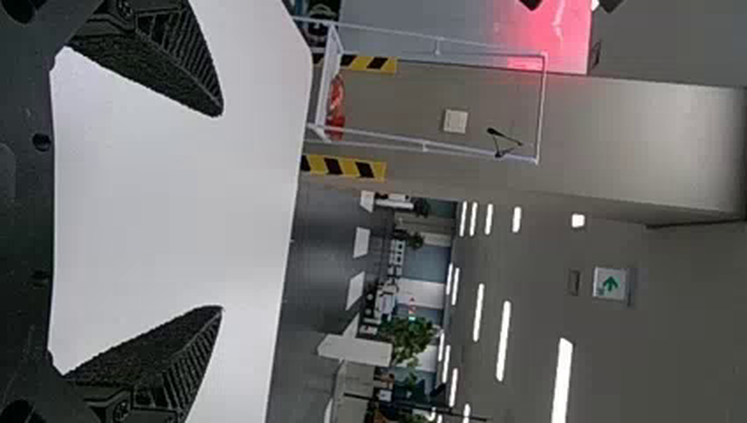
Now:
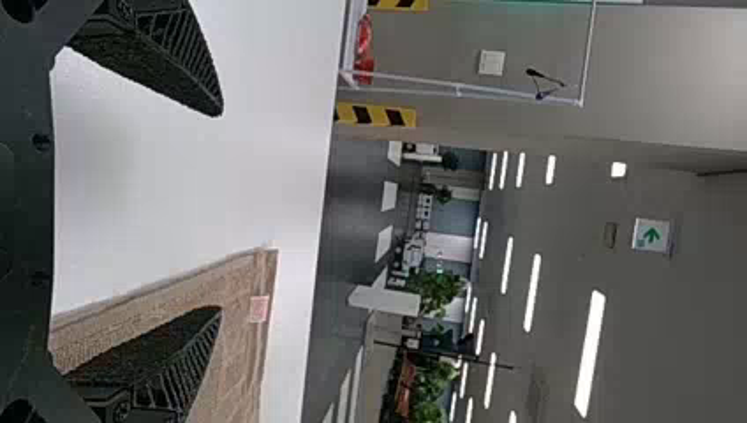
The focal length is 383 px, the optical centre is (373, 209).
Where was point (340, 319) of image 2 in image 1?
[310, 371]
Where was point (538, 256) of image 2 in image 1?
[508, 303]
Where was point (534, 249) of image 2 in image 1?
[504, 296]
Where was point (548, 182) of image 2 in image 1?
[515, 230]
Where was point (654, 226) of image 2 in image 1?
[612, 275]
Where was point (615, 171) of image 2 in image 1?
[575, 222]
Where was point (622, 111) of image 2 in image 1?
[575, 169]
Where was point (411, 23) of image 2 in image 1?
[382, 85]
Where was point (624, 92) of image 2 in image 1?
[575, 152]
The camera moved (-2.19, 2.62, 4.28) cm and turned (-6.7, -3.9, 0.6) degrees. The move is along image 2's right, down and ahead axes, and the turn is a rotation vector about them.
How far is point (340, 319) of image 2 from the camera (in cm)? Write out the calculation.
Same point in image 1: (310, 371)
Lens distortion: small
Corrected for the turn = (310, 371) rotated by (6.7, 3.9, -0.6) degrees = (340, 320)
Disparity in y = 320 - 319 = 1 px, too small to triangulate
Depth by eye ≈ 476.7 cm
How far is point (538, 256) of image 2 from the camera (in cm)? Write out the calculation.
Same point in image 1: (508, 303)
Lens distortion: small
Corrected for the turn = (508, 303) rotated by (6.7, 3.9, -0.6) degrees = (536, 257)
Disparity in x = 536 - 538 = -2 px, too small to triangulate
Depth by eye ≈ 631.7 cm
